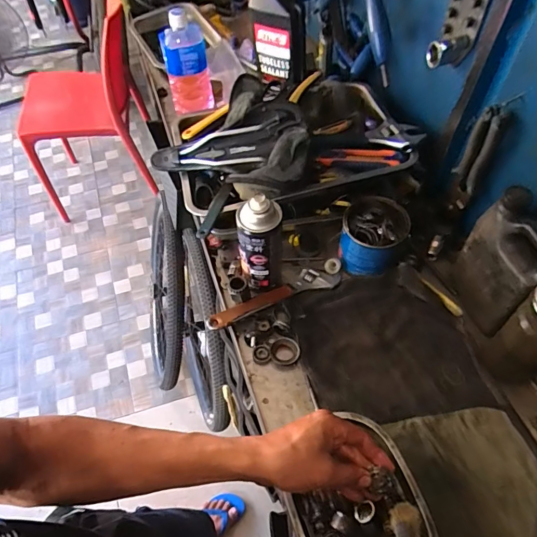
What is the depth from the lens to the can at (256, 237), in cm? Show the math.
Opposite edges: (259, 193), (259, 291)
True span parallel to the image plane ≈ 14.8 cm
Span in the image = 291 - 193 = 98 px
Focal length ≈ 420 px
Depth = focal length · true span / span in the image = 420 · 14.8 / 98 = 63.4 cm
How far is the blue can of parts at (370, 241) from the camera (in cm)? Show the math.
Opposite edges: (374, 196), (374, 276)
True span parallel to the image plane ≈ 13.1 cm
Span in the image = 276 - 196 = 80 px
Depth = focal length · true span / span in the image = 420 · 13.1 / 80 = 68.8 cm
